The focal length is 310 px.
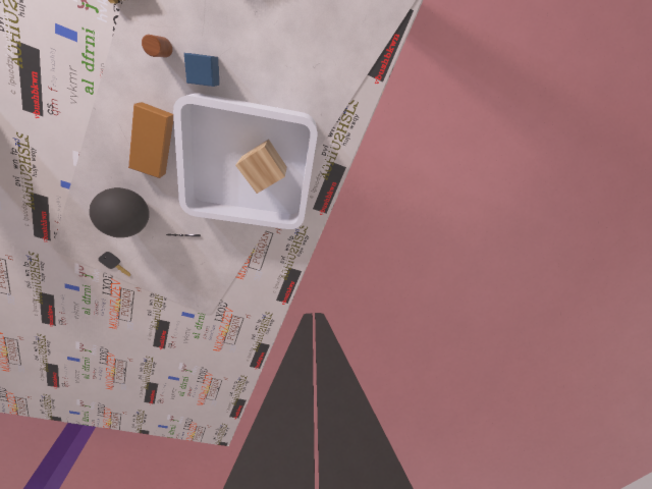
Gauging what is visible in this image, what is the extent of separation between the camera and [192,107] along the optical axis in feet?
1.230

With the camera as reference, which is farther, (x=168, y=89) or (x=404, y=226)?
(x=404, y=226)

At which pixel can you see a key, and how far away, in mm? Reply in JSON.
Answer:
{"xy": [112, 262], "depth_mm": 482}

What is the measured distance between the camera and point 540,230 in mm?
1565

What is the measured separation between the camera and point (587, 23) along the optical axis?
3.679ft

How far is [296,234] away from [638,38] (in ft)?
5.217

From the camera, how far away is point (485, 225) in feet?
5.040

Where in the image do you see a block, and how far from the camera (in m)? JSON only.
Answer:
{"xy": [262, 166], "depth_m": 0.372}

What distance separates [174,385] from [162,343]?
5.02 inches

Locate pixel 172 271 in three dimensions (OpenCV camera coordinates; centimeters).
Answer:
(-25.1, 4.4, 50.0)

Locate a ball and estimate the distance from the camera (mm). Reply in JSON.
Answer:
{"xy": [119, 212], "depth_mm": 381}

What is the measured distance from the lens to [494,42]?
3.734 ft

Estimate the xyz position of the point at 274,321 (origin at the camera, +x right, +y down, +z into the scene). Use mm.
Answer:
(-96, 143, 567)

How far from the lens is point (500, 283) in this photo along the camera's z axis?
1.733m

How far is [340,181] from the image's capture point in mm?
436

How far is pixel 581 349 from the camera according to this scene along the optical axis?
205.8 centimetres

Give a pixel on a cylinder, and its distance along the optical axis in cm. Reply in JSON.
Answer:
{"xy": [157, 46], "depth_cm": 31.8}

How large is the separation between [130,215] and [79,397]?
20.99 inches

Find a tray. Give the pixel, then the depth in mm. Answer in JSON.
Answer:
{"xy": [229, 141], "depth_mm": 397}

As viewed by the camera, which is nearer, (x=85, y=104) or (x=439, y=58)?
(x=85, y=104)

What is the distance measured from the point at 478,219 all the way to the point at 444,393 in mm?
1426

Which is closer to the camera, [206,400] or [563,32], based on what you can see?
[206,400]
